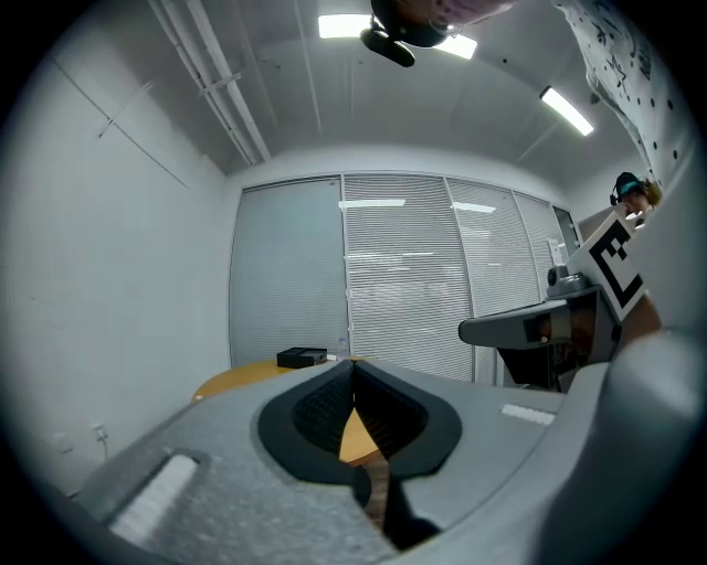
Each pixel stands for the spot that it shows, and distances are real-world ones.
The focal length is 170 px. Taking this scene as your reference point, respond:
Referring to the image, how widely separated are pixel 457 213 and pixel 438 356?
1.395 meters

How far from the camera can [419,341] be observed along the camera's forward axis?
1277 millimetres

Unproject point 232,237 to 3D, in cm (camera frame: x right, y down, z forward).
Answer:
(-116.7, -41.2, 137.4)

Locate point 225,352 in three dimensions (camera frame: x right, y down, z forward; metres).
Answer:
(-1.139, 0.650, 1.202)

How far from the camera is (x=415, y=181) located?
1512 mm

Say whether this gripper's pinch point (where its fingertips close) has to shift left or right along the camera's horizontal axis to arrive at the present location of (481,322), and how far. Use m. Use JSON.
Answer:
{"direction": "right", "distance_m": 0.102}

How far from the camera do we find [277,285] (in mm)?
1333

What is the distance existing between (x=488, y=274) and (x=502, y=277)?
194mm

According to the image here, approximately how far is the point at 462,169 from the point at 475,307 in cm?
159.1

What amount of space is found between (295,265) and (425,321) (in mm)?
1197

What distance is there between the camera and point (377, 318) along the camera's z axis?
1303mm

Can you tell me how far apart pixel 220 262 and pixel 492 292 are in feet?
8.627

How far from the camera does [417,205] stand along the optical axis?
1465 millimetres

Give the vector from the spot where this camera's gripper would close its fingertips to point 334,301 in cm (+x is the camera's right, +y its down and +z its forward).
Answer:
(-16.1, 12.1, 121.3)

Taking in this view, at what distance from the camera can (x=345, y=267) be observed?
1367 mm

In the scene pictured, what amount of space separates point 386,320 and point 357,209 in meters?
1.017

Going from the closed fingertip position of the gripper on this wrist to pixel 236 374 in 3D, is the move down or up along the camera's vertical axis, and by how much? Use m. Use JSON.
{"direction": "down", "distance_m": 0.469}

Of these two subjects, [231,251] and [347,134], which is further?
[347,134]

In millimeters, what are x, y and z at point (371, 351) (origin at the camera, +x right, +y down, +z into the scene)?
(148, 572, 1263)

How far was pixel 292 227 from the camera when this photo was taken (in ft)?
4.638

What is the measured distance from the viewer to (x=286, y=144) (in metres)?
1.564

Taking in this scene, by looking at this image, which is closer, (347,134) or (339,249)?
(339,249)

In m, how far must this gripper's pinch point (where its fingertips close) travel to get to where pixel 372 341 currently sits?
1.254

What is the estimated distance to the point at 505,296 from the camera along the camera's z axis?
133.5 centimetres
